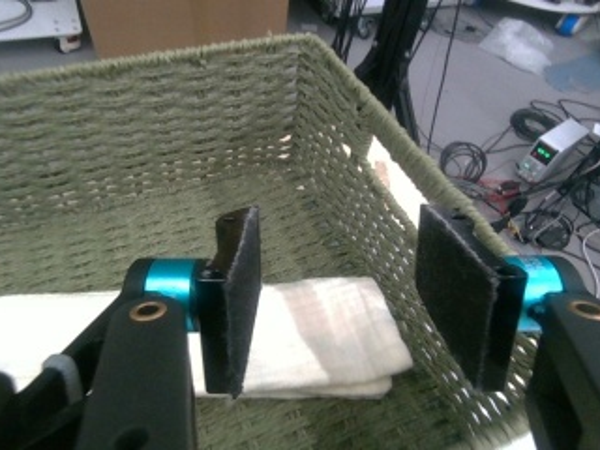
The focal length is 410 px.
distance from camera to point (220, 293)?
Answer:
8 cm
Which of these two is further from the camera: point (280, 203), point (160, 269)?
Answer:
point (280, 203)
I'd like to know the distance between point (572, 428) and point (165, 66).
Answer:
26 cm
I want the one farther from the camera, point (165, 66) or point (557, 30).
Answer:
point (557, 30)
